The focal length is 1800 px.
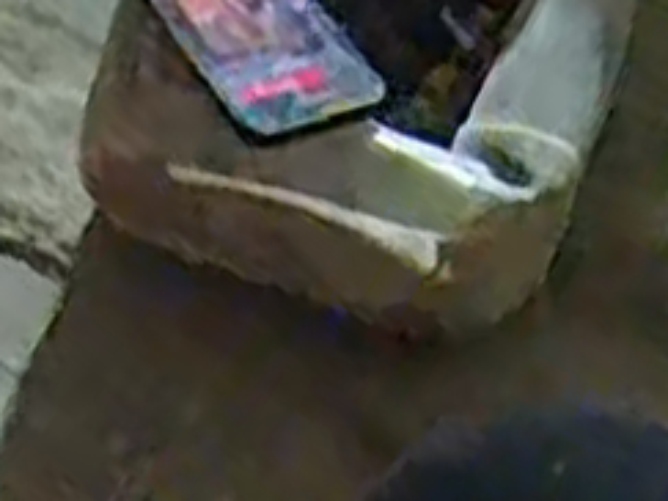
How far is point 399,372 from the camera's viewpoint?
0.89 meters

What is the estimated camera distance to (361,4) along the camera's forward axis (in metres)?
1.01

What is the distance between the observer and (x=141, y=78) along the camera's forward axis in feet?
2.63

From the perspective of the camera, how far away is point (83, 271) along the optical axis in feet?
2.99

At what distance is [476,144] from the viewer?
2.636ft

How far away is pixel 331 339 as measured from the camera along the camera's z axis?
892 millimetres

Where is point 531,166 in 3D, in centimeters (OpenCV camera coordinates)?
(8.6, -3.7, 79.1)

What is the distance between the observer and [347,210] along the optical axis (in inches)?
31.35

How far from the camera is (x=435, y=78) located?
980 mm

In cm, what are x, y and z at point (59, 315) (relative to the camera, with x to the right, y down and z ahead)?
(-14.0, 3.3, 91.1)

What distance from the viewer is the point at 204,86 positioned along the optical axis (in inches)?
30.52
